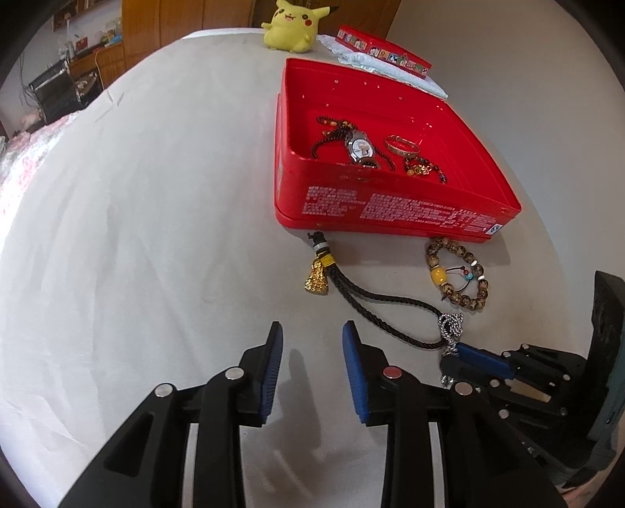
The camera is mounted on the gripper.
How far away does the spot at pixel (264,351) sit from the point where this was shot? In cm, please. Answer in JSON. Answer: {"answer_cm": 9.4}
Give the depth of the spot at pixel (197,145) relative to the camera. In cm, please. Answer in JSON. Answer: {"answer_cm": 20.1}
Which one is closer up, the spot at pixel (209,216) or the spot at pixel (351,331)? Answer in JSON. Answer: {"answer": "spot at pixel (351,331)"}
Calculate the distance from the spot at pixel (261,297) to the spot at pixel (264,351). In cm, please. Answer in JSON. Answer: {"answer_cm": 6.2}
Verify: the spot at pixel (261,297) has smaller depth from the camera than the spot at pixel (300,172). Answer in JSON. Answer: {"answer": false}
Now find how far the spot at pixel (351,331) is from the spot at pixel (209,216). In cm, please. Answer in JSON. Answer: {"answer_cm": 13.4}
the depth at the spot at pixel (434,93)? In cm, please. Answer in JSON. Answer: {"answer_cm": 50.1}
